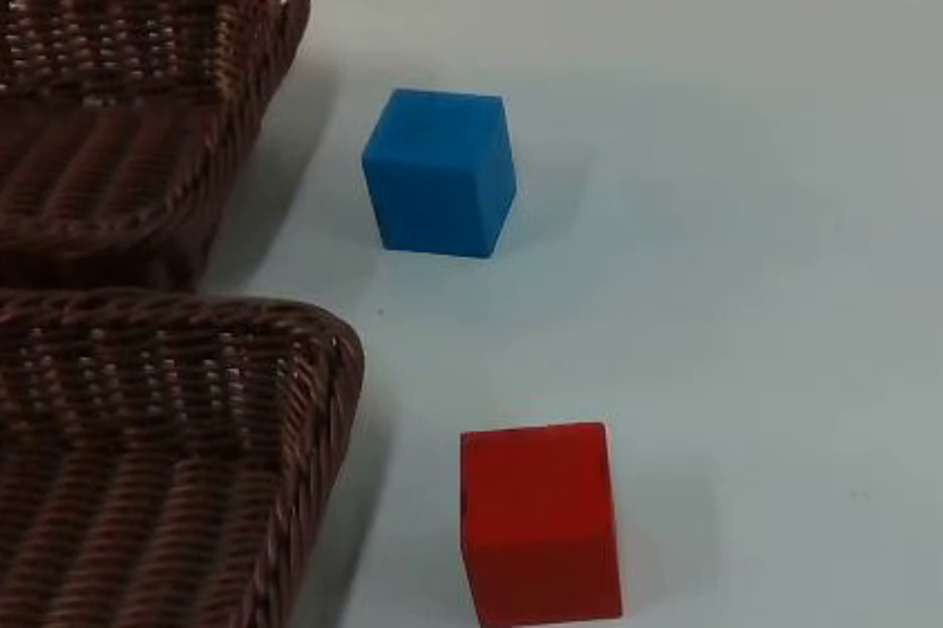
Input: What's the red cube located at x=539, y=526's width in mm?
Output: Looks like 48mm.
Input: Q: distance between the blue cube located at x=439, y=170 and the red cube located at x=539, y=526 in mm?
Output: ~193mm
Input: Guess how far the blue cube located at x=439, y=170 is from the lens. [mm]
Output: 557mm or so.
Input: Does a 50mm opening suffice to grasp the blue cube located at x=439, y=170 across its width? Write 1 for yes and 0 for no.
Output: 0
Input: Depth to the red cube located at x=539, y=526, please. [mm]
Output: It's about 433mm away.
